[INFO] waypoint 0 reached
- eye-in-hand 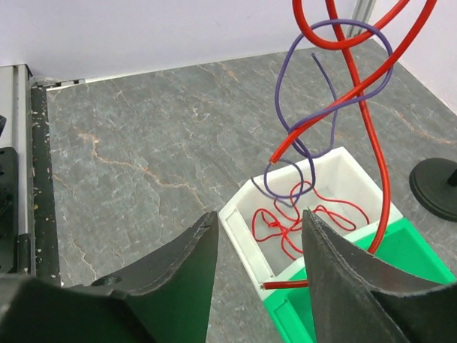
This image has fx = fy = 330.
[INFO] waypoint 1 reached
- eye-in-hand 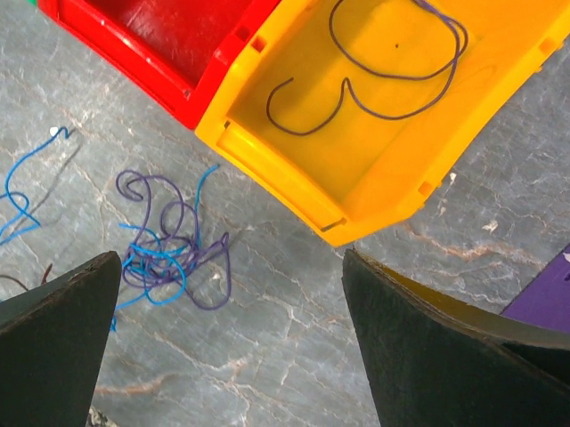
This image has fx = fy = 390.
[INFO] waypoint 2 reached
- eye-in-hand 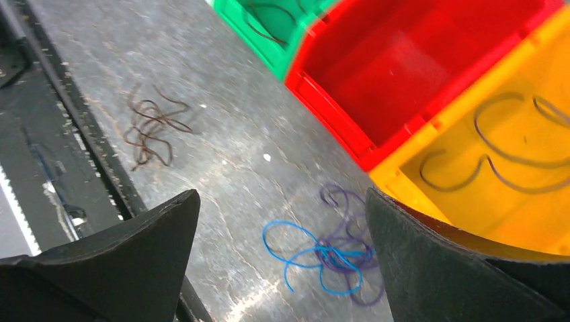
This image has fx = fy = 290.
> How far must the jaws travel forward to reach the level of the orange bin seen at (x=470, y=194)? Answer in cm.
About 6.5 cm.
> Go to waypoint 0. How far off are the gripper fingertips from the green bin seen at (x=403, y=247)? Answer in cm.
approx 28.7 cm
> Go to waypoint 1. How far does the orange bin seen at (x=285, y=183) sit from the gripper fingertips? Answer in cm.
I'd put it at 10.2 cm.
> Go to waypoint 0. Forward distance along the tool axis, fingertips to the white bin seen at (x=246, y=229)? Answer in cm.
The white bin seen at (x=246, y=229) is 11.7 cm ahead.
